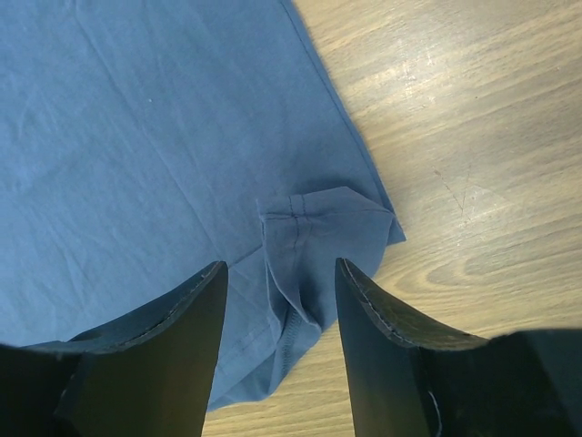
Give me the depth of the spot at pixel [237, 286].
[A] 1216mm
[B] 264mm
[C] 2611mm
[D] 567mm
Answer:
B
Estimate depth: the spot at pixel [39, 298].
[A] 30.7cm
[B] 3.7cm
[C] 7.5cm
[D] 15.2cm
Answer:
A
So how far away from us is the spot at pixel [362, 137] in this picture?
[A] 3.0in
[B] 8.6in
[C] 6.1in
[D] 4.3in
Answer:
B
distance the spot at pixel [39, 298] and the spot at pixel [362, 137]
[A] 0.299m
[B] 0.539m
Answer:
A
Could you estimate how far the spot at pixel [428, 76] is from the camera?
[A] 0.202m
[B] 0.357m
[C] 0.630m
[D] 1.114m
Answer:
A
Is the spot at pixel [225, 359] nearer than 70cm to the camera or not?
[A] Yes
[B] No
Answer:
A
